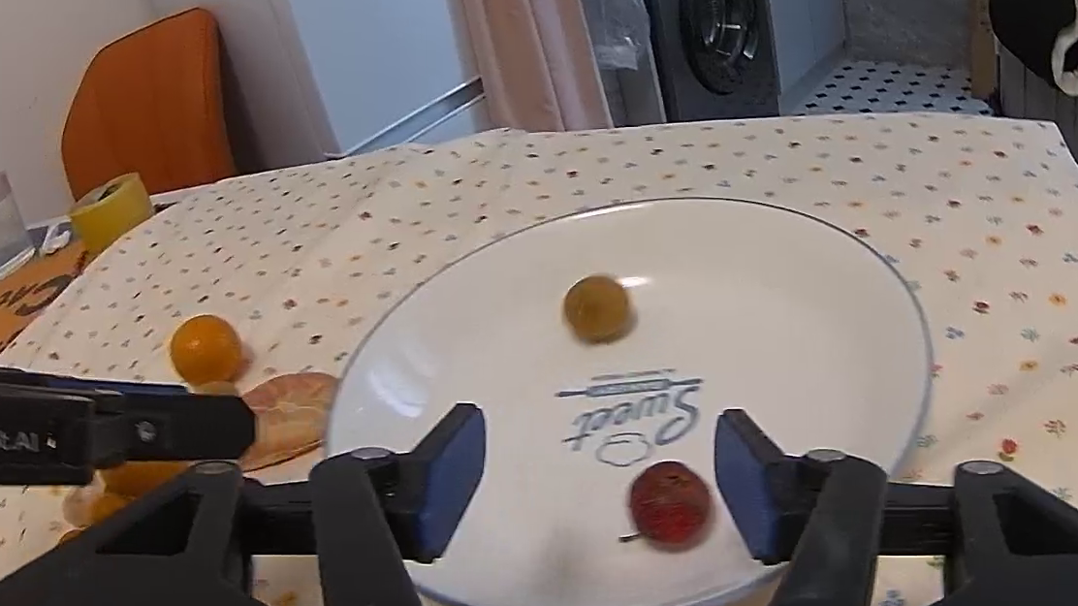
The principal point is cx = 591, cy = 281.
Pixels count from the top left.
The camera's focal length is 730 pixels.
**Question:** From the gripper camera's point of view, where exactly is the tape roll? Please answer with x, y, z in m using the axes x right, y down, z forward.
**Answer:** [-0.419, -0.038, 0.536]

